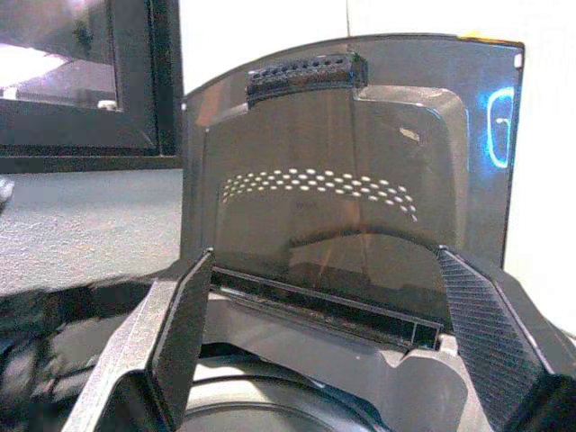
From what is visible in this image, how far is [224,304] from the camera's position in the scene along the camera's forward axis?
0.475m

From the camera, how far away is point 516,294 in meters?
0.079

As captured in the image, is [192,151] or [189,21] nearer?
[192,151]

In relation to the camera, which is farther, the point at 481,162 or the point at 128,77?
the point at 128,77

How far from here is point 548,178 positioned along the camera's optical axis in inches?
15.65

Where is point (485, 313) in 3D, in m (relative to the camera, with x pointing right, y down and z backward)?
(0.046, 0.024, -0.084)

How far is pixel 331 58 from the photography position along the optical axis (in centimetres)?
37.6

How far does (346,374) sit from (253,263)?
183mm

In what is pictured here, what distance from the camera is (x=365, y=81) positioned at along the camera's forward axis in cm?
36.1

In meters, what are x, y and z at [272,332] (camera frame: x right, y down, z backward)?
(-0.018, 0.148, -0.434)

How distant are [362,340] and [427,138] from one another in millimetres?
208

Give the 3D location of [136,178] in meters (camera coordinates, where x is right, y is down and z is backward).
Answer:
(-0.255, -0.052, -0.612)

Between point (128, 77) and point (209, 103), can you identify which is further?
point (128, 77)

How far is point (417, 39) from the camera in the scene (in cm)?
33.2

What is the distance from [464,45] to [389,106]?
79 millimetres

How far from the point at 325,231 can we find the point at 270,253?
0.290 feet

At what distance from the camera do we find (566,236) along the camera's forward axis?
39.0 centimetres

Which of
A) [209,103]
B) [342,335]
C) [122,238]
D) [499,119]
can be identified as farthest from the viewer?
[122,238]

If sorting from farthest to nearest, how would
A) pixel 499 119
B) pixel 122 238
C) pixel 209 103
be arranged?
pixel 122 238 > pixel 209 103 > pixel 499 119

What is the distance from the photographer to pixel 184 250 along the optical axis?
21.18 inches

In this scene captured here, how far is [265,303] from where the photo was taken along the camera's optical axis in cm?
44.8

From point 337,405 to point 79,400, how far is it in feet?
1.350
